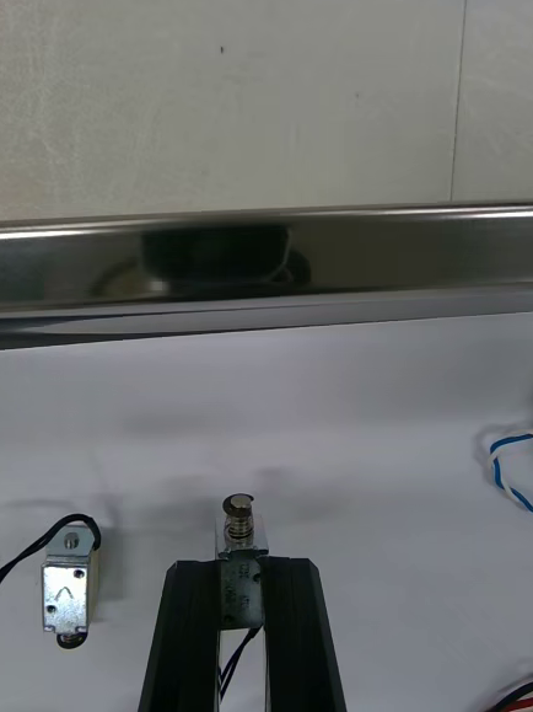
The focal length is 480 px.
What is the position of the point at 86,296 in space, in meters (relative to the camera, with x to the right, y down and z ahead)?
(-0.025, -0.008, 0.065)

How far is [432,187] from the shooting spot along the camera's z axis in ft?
0.32

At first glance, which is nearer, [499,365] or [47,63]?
[47,63]

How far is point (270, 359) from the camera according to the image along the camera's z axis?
103 millimetres

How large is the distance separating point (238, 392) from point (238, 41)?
0.07 meters

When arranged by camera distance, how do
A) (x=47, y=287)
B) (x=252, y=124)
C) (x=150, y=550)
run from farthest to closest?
1. (x=150, y=550)
2. (x=252, y=124)
3. (x=47, y=287)

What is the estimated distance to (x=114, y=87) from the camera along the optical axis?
0.277 feet

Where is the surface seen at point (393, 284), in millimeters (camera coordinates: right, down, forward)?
(18, -10, 70)

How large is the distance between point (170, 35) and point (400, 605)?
0.463 ft

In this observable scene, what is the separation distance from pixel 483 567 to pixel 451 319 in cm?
7.0

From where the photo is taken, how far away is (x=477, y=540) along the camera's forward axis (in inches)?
4.91

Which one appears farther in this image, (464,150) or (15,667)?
(15,667)

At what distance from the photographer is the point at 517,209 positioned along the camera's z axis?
0.07 metres

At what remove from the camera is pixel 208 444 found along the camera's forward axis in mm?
108

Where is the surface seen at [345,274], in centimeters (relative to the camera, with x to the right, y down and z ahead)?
(1.1, -1.1, 6.8)

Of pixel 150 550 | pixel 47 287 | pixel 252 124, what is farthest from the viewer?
pixel 150 550

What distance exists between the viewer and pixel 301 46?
0.281ft

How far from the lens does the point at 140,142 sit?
88mm

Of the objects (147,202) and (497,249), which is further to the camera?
(147,202)

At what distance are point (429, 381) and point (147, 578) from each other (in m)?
0.08

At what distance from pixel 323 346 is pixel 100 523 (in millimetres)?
66

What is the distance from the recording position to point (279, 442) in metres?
0.11

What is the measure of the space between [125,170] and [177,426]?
0.175 ft
